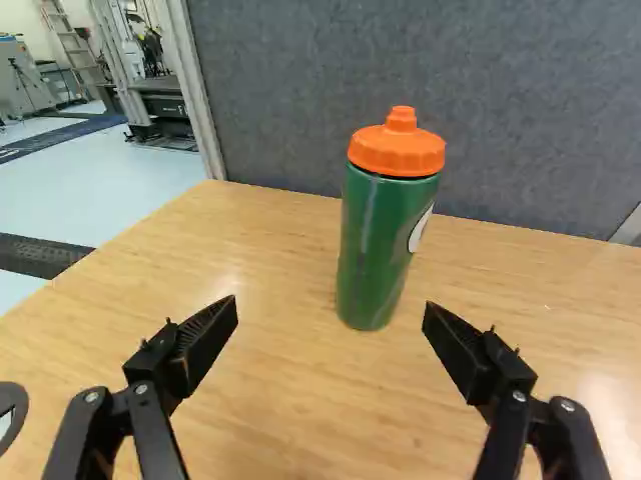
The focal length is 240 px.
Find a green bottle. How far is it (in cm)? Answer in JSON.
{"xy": [380, 241], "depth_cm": 19.0}
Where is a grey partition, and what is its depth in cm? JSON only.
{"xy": [481, 111], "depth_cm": 37.8}
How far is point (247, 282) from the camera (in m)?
0.326
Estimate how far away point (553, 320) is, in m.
0.291
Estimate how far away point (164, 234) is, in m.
0.398
